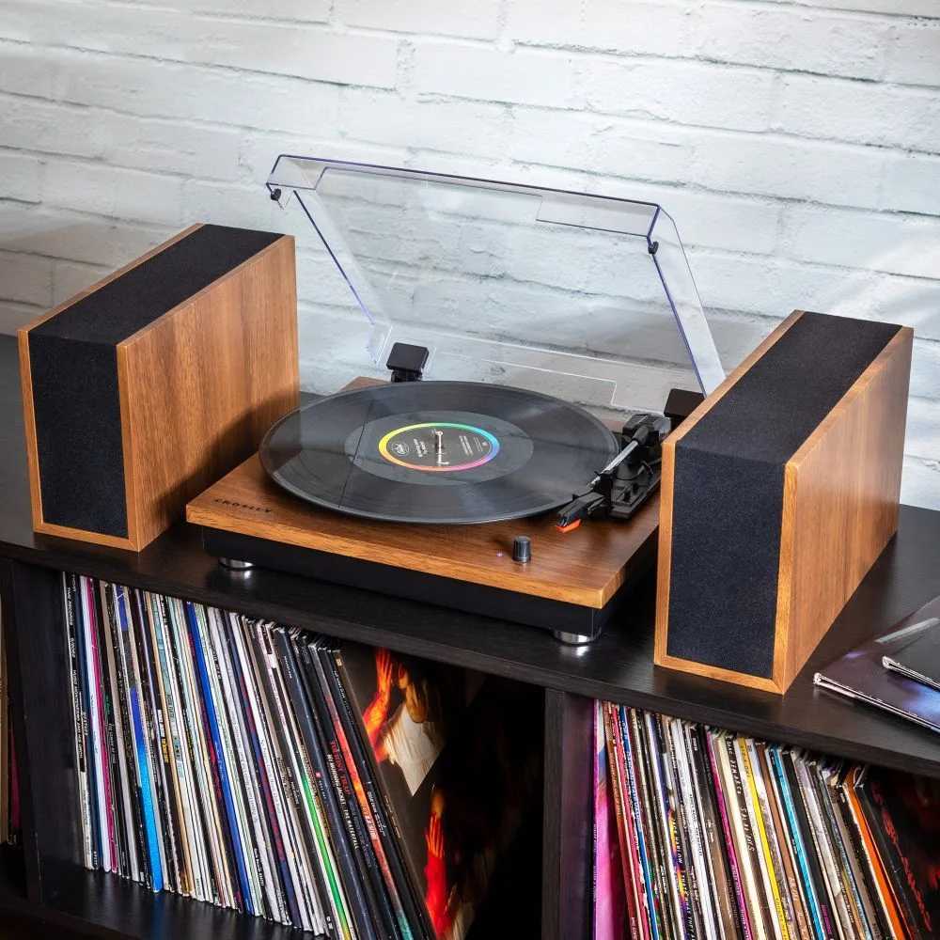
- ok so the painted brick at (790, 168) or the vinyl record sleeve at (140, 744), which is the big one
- bigger is the vinyl record sleeve
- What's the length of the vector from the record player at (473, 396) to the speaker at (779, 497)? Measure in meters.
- Looks like 0.42 m.
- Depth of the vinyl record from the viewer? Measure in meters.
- 1.93 m from the camera.
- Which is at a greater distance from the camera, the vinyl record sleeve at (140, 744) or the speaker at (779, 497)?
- It's the vinyl record sleeve.
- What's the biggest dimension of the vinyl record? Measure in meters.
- It comes to about 0.32 m.
